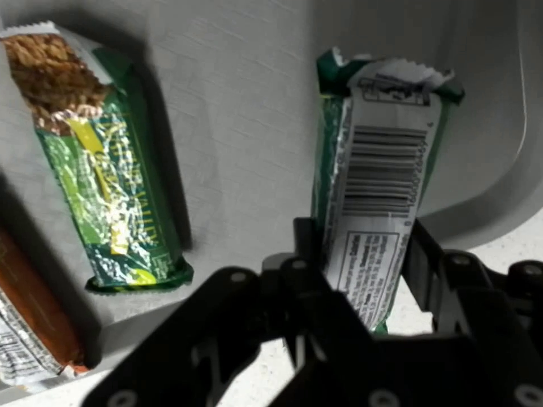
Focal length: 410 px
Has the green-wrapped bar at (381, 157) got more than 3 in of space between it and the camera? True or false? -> True.
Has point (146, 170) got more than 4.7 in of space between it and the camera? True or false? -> True.
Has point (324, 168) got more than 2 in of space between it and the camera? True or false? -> True.
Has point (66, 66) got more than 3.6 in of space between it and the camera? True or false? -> True.
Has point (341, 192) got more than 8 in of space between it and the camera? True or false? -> False.
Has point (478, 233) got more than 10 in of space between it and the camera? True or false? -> False.
